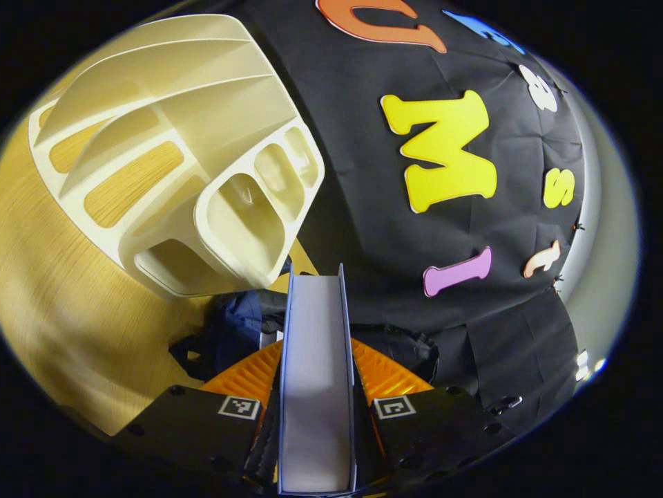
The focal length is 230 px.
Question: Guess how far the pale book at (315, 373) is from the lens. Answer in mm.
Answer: approximately 93 mm

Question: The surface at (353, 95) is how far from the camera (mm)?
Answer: approximately 364 mm

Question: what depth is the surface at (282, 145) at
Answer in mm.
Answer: approximately 201 mm

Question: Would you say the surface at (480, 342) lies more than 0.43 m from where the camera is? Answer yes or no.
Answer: yes

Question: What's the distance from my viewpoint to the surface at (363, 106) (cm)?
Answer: approximately 38.6 cm

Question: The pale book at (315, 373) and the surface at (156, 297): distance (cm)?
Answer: approximately 20.9 cm

